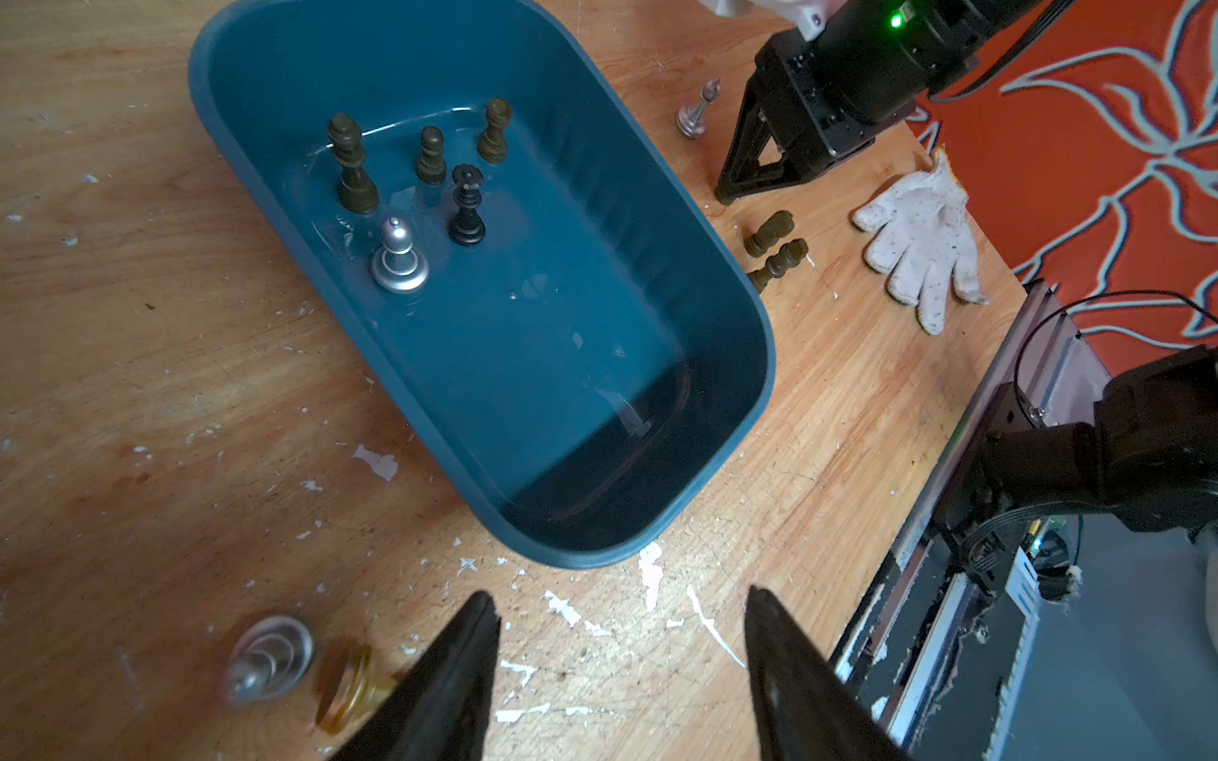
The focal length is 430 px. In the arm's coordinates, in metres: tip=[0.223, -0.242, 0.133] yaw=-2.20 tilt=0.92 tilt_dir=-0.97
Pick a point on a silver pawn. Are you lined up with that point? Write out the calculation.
Silver pawn: at (691, 125)
Going straight down, the gripper lands at: (514, 578)
Error right in the picture ≈ 0.109 m
Error up in the picture ≈ 0.299 m
Picture right, in the arm's axes = (cos(yaw), sin(yaw)) = (cos(-2.20), sin(-2.20)) = (-0.589, -0.808)
Picture up, in the arm's axes = (-sin(yaw), cos(yaw)) = (0.808, -0.589)
Move = error right · picture right + error up · picture up = 0.109 · (-0.589, -0.808) + 0.299 · (0.808, -0.589) = (0.177, -0.264) m
Goal = tip + move = (0.223, -0.242) + (0.177, -0.264) = (0.400, -0.506) m
Distance to move = √(0.177² + (-0.264)²) = 0.318 m
Lined up (within 0.02 m)? 0.318 ≥ 0.02, so no
